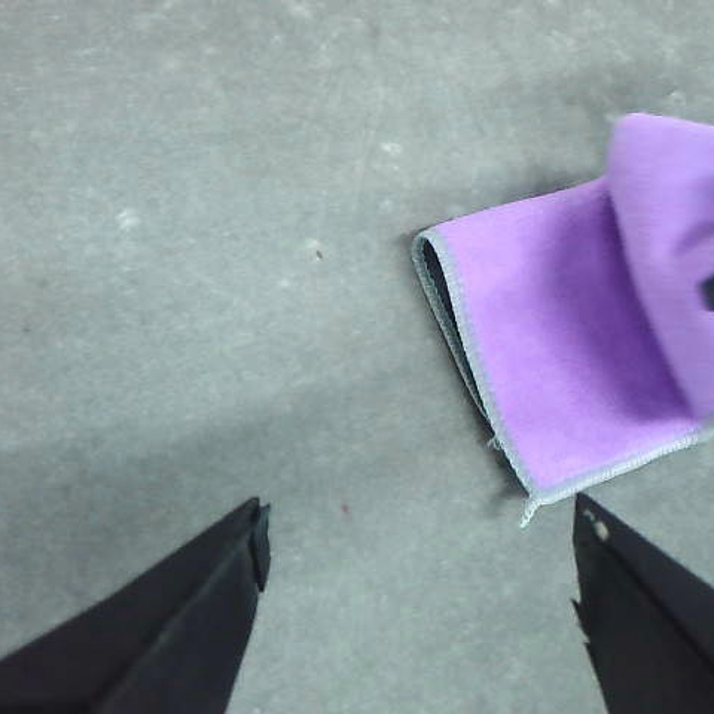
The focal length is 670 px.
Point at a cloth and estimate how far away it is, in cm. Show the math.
Position in the image: (579, 342)
Opposite edges: (573, 188), (691, 443)
Apparent size = √((691 - 573)² + (443 - 188)²) = 281 px
Real size ≈ 13.2 cm
Depth = focal length · real size / apparent size = 670 · 13.2 / 281 = 31.5 cm
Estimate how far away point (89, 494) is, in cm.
25.2
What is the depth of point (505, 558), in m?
0.280
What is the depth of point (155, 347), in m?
0.276
